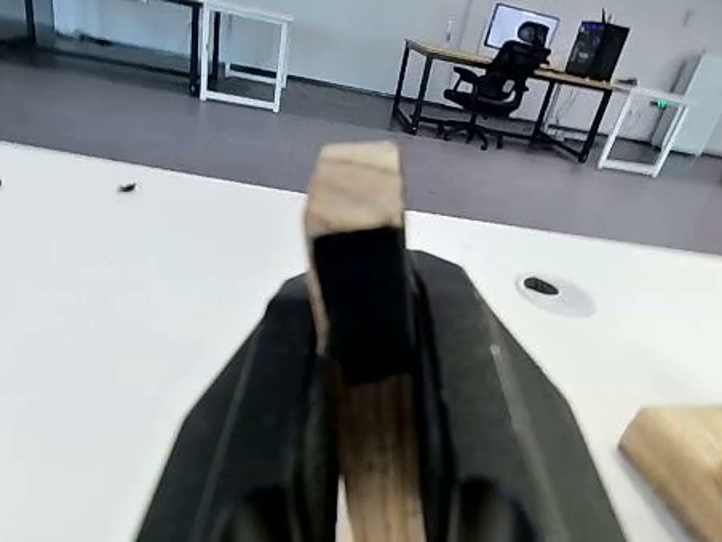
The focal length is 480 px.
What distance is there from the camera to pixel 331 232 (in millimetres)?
61

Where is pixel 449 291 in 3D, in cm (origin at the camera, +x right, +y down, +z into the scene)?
(1.4, 0.3, 7.5)

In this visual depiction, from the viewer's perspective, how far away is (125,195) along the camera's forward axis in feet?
1.13

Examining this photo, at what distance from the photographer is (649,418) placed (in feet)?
0.75

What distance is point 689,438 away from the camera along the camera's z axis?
0.22m

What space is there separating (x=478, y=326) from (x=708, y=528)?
0.637ft

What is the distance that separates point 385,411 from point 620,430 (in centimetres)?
22.1

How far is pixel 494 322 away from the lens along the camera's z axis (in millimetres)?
72

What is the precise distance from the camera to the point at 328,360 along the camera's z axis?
69 mm

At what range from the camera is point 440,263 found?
0.267 feet

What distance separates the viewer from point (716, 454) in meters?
0.21

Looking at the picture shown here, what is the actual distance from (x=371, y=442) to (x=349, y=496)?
0.041 ft

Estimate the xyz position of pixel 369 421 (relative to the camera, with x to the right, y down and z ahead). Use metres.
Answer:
(0.001, 0.023, 0.074)

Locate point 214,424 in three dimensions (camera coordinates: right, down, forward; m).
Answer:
(-0.019, 0.019, 0.061)

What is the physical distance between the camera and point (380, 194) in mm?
67
